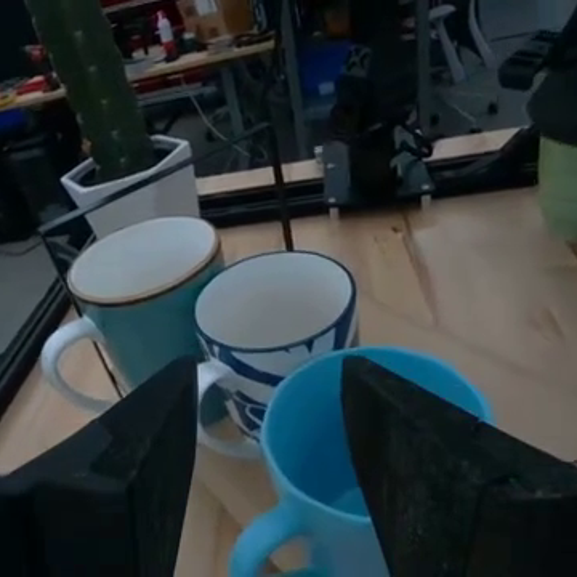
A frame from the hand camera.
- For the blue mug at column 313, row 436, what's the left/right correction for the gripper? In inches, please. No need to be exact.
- right: 1in
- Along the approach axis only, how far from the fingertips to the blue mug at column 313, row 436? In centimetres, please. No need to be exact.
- 11cm
